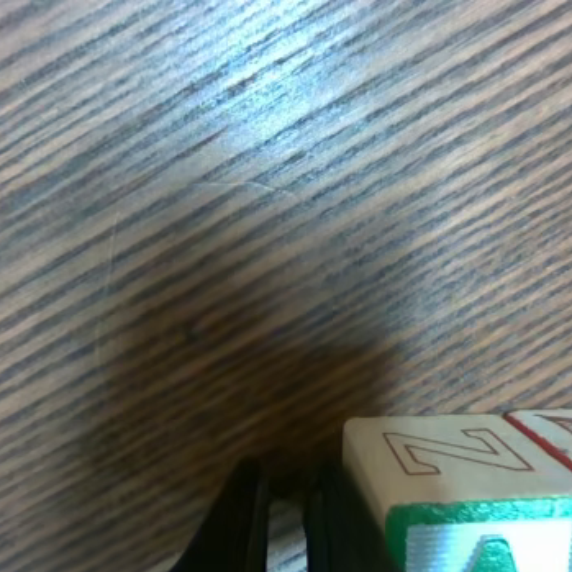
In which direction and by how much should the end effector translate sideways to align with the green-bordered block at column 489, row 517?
right: 0.03 m
